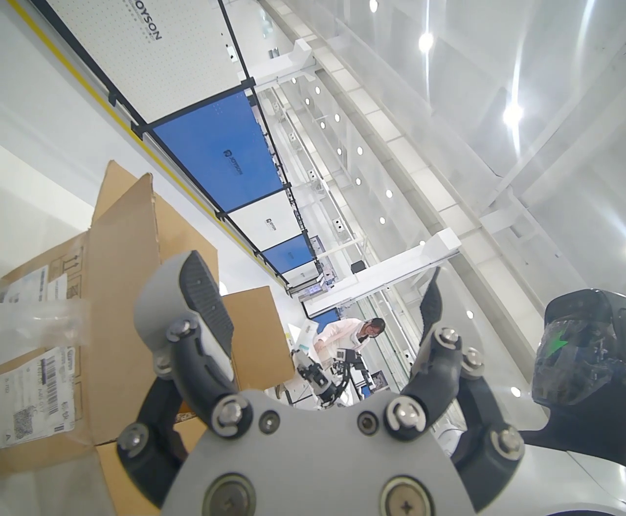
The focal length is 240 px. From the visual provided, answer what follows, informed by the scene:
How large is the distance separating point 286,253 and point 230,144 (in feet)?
8.26

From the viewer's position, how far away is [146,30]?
1473 millimetres

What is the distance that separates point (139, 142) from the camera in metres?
1.99

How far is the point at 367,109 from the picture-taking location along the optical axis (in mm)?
5740

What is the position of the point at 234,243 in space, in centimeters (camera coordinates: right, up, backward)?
(-129.1, 22.6, -354.9)

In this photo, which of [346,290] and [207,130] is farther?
[346,290]

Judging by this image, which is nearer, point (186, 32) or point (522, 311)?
point (186, 32)

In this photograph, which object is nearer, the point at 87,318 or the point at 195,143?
the point at 87,318

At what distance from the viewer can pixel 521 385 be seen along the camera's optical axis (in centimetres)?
441.2

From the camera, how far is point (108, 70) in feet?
5.17

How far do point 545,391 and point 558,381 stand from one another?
0.094 feet

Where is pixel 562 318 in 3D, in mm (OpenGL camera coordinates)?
(447, -113, -399)

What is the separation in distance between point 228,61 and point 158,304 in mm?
2499

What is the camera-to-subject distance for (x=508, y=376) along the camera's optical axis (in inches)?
178.06

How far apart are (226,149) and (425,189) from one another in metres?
4.19

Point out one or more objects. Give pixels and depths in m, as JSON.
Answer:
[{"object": "box", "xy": [122, 274], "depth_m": 0.206}]

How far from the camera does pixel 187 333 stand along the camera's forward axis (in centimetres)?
7.8

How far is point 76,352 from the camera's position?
0.639 feet
